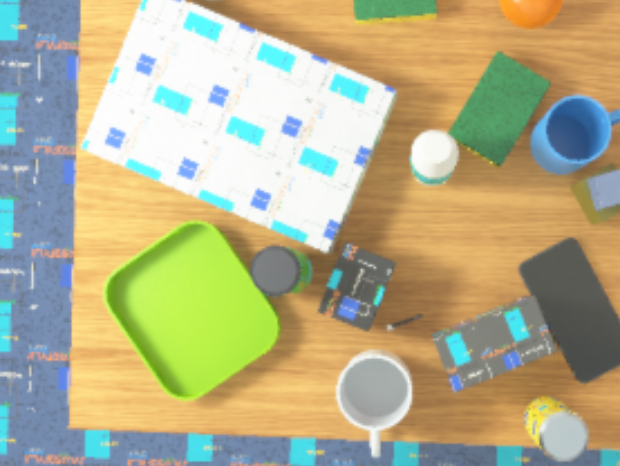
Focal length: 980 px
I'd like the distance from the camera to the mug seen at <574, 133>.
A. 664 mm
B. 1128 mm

B.

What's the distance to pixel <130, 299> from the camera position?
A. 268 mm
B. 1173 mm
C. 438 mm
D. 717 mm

B.

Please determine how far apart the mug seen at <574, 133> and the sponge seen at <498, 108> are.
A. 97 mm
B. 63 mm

A.

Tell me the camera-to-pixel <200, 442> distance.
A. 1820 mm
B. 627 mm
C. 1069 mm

A.

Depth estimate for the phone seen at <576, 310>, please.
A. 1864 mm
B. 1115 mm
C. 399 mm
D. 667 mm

B.

